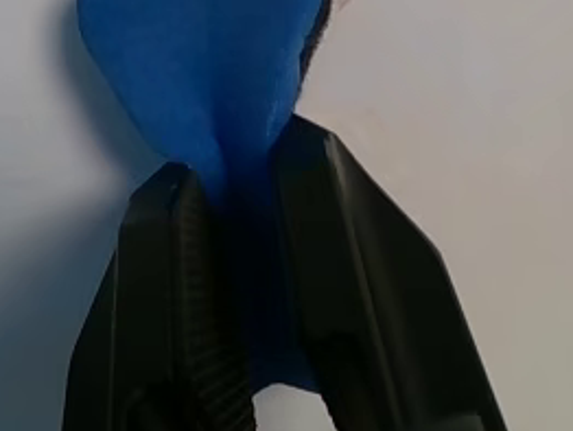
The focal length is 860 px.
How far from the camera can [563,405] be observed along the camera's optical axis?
0.524ft

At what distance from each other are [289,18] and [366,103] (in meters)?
0.029

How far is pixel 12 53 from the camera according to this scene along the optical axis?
0.497 feet

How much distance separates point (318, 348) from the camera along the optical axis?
0.292 feet

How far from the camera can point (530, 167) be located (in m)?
0.152

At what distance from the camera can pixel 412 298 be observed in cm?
9.2

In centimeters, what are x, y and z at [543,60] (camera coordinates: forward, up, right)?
(14.9, 2.7, 4.4)

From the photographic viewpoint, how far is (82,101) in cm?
15.2

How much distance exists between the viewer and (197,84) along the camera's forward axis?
12.9 cm

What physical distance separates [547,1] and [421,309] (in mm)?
79

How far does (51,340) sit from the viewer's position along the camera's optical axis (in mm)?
160

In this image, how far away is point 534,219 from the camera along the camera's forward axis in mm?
154

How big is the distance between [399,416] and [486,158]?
0.081 metres

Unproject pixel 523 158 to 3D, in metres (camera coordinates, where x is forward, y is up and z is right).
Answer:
(0.152, 0.010, 0.041)

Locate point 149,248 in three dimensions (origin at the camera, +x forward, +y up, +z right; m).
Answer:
(0.104, -0.004, -0.016)
